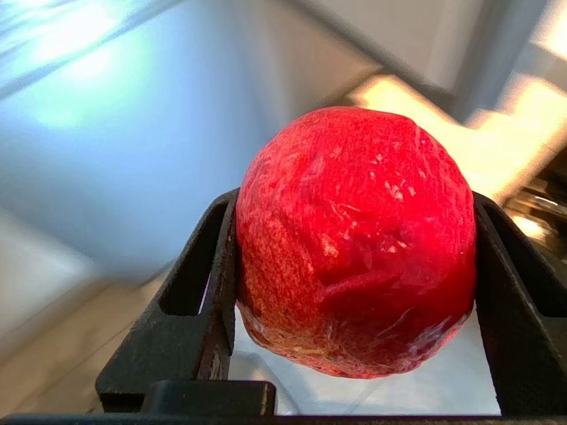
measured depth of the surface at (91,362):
1170 millimeters.
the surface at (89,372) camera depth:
1150 millimeters.
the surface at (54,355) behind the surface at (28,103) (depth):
549 millimeters.
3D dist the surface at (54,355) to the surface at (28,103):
856 millimeters.
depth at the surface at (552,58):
378 millimeters.
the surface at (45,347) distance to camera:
1213 millimeters.
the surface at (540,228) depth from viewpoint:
1146 millimeters.
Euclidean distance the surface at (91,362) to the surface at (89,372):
29 millimeters.
